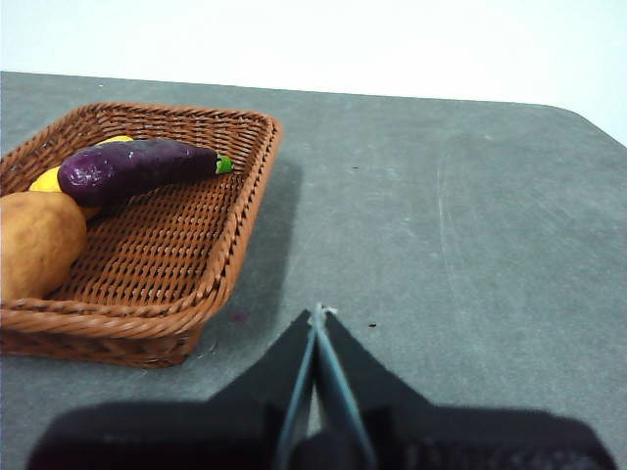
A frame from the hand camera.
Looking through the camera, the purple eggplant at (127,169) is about 30 centimeters away.
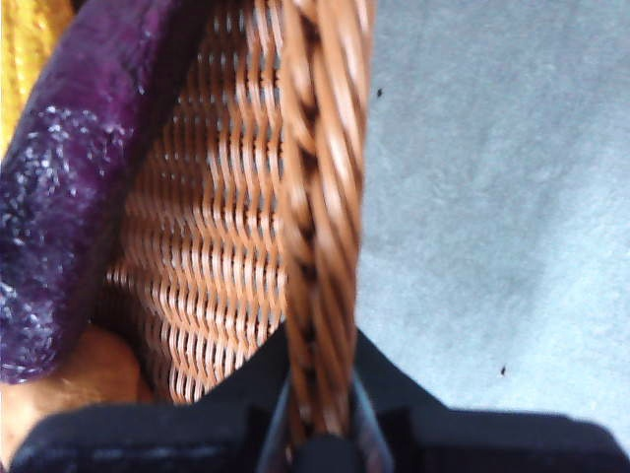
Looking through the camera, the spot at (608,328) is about 22 centimeters away.
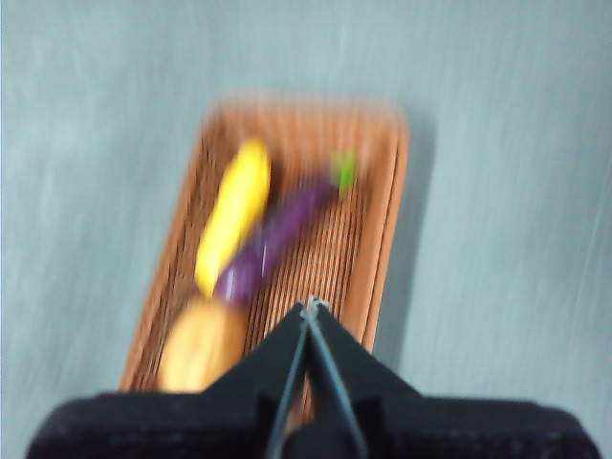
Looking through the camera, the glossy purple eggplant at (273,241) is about 34 centimeters away.
